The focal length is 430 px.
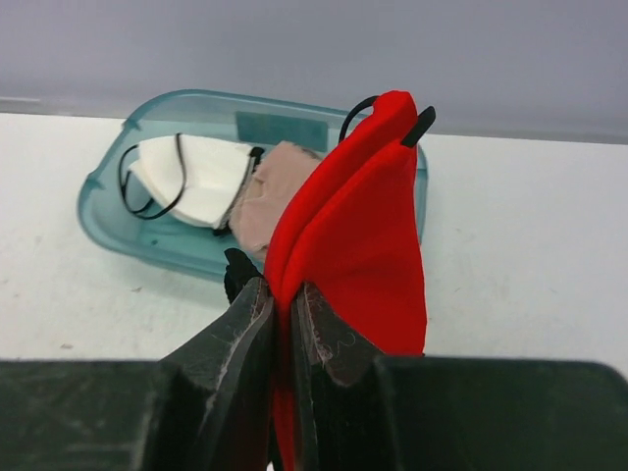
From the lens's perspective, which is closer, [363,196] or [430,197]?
[363,196]

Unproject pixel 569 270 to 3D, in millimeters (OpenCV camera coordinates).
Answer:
(296, 41, 509)

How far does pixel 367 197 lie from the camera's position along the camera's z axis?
143 mm

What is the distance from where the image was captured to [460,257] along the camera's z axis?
51.4 centimetres

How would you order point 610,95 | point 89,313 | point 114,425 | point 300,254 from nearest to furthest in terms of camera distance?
1. point 114,425
2. point 300,254
3. point 89,313
4. point 610,95

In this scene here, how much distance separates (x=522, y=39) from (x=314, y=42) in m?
0.25

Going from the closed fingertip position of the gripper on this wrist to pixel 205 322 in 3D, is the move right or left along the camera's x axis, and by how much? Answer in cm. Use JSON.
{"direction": "left", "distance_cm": 10.7}

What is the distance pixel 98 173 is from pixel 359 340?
0.46 meters

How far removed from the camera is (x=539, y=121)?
63.3cm

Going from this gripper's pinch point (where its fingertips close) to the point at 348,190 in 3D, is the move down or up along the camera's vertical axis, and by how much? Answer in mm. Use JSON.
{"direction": "up", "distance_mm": 32}

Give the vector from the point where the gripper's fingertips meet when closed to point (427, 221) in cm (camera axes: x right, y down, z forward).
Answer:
(15.2, -3.6, 39.2)

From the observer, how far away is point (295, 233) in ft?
0.43

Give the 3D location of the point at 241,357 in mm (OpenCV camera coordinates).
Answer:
(-13, 22, 78)

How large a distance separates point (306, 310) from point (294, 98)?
557 millimetres

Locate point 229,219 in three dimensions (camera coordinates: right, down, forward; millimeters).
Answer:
(-99, -19, 491)

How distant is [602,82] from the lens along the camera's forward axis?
0.57 m

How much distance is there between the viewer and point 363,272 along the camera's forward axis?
0.536ft

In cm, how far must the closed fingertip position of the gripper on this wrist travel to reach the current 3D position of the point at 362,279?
3.5

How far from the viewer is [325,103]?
0.63 m

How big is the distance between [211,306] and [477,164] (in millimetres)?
402

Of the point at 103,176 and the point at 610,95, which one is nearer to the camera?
the point at 103,176

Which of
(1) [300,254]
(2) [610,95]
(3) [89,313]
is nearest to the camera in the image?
(1) [300,254]

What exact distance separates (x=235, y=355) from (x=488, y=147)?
2.010ft

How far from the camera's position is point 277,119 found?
54.0 centimetres

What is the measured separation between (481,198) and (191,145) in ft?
1.23

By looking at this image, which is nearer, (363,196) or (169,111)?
(363,196)

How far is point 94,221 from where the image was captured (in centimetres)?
43.2
